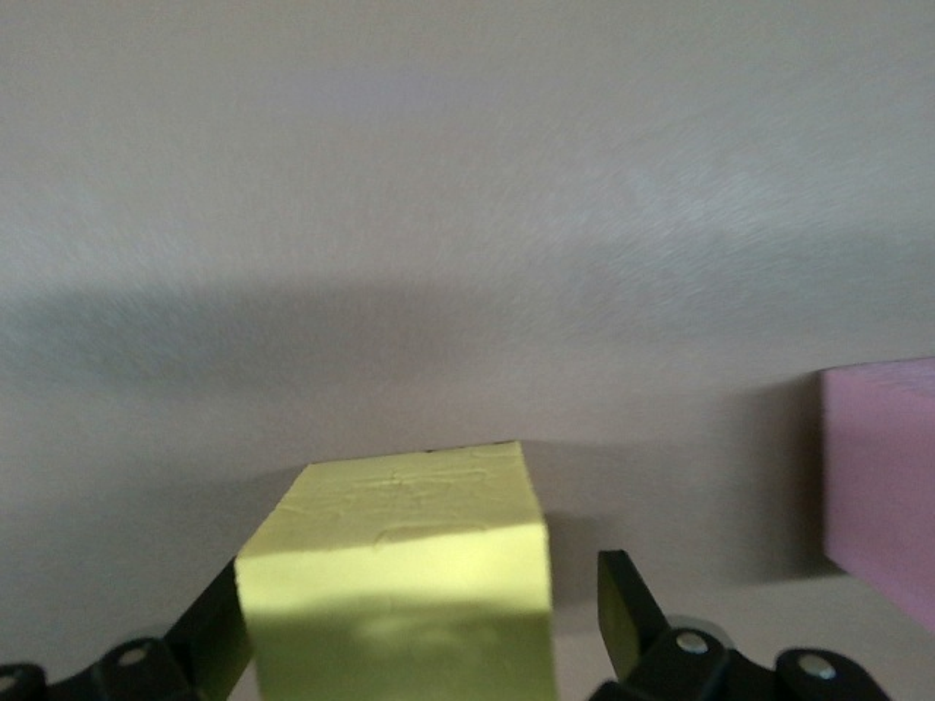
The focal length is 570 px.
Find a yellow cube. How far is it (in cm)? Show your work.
Location: (402, 577)
Edges: (236, 587), (550, 570)
Size in the image = √((550 - 236)² + (587 - 570)²) = 314 px
Actual size ≈ 6.2 cm
Distance = focal length · actual size / size in the image = 570 · 6.2 / 314 = 11.3 cm
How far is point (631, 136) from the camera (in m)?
0.161
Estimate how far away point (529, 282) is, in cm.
16.6
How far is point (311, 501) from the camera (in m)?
0.140
